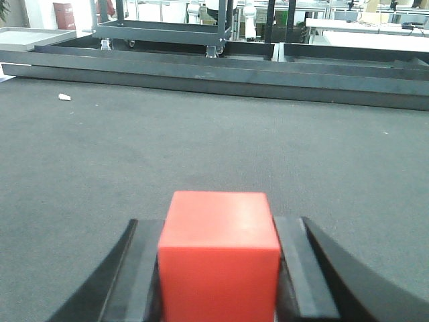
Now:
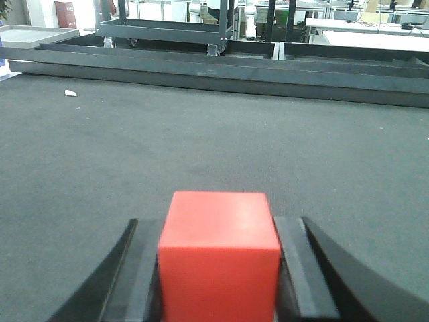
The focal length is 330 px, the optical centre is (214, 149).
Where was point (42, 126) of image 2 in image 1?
[33, 132]
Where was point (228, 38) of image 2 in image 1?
[227, 39]
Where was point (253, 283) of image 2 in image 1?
moved
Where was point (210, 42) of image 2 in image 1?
[209, 43]
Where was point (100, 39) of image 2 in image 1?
[98, 41]
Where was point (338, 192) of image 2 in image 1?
[341, 202]
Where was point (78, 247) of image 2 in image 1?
[65, 265]
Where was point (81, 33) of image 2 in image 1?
[78, 35]
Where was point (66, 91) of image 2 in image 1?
[60, 95]
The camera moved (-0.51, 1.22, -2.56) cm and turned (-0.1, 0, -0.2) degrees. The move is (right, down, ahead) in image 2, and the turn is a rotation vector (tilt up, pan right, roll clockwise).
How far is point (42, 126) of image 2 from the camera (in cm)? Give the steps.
In image 1: (33, 132)
Lens distortion: small
With the camera's turn undone = (33, 132) rotated by (0.1, 0, 0.2) degrees = (33, 131)
Shift in x = 33 − 42 = -9 px, too small to triangulate
Estimated depth ≈ 71.8 cm
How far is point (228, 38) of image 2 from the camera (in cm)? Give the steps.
In image 1: (227, 39)
Lens distortion: small
With the camera's turn undone = (227, 39) rotated by (0.1, 0, 0.2) degrees = (227, 38)
Shift in x = 227 − 228 = -1 px, too small to triangulate
Estimated depth ≈ 165.4 cm
